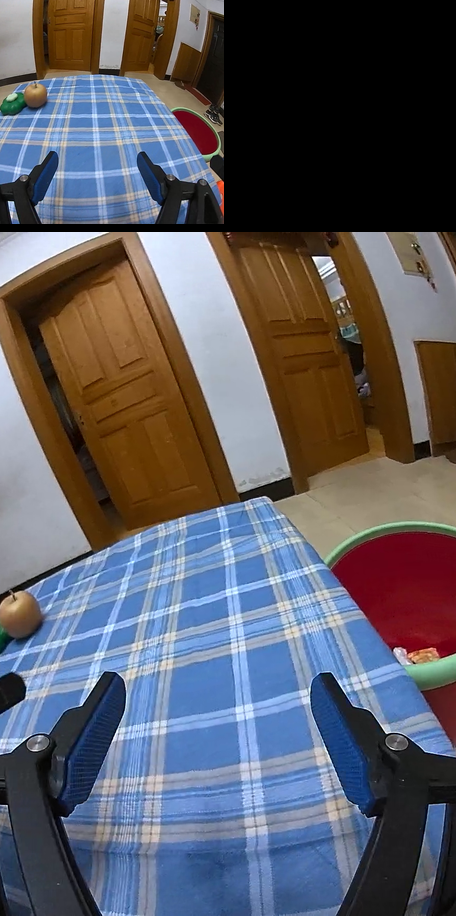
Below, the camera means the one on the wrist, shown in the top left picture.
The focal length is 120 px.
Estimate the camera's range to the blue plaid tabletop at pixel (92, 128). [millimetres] The blue plaid tabletop at pixel (92, 128) sits about 268 millimetres away.
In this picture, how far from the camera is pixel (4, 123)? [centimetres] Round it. 23 centimetres.
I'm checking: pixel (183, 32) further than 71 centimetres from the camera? Yes
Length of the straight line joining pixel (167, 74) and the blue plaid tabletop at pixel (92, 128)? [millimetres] I get 2487 millimetres.
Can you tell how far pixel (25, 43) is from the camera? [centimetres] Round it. Roughly 121 centimetres.
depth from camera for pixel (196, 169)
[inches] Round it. The camera is 8 inches from pixel (196, 169).
